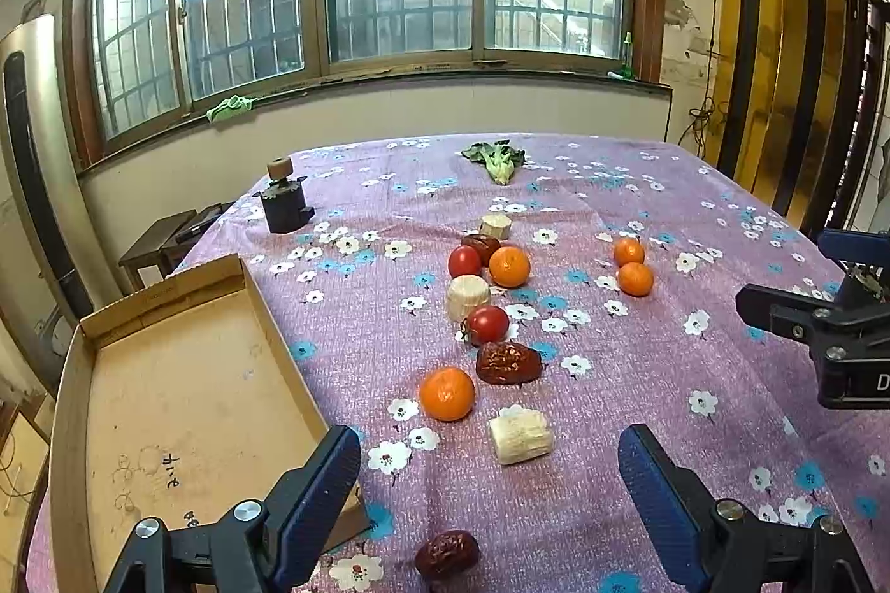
[request] Order the small dried red date seen at 449,554 and the cardboard tray seen at 183,407 by distance to the camera: which is closest?
[reply] the small dried red date
[request] What's the range from the camera to the orange seen at 445,390, in centimeters?
[reply] about 23.2 centimeters
[request] How far does the cardboard tray seen at 183,407 sit from the small dried red date seen at 449,554, in centimeters?
[reply] about 22.0 centimeters
[request] What's the distance to the tomato seen at 488,324 from the camera position, in centimeters?
[reply] about 28.0 centimeters
